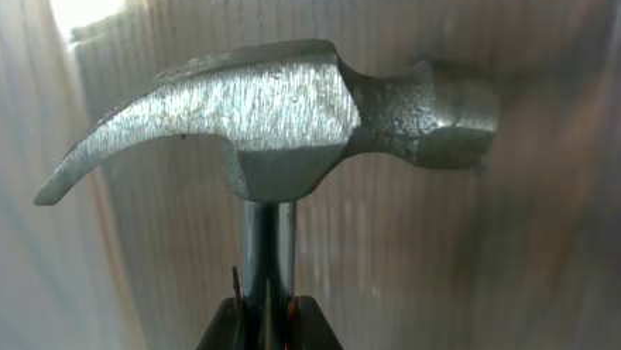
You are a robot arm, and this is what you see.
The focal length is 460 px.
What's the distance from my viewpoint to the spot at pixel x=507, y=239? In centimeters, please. 15.4 centimeters or so.
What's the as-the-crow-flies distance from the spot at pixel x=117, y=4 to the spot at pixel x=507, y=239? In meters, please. Close to 0.145 meters.
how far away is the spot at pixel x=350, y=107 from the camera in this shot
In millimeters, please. Approximately 74 millimeters.
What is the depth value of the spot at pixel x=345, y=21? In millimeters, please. Depth: 132 millimeters.
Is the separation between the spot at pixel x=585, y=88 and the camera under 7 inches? yes
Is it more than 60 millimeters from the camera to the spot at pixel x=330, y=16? yes
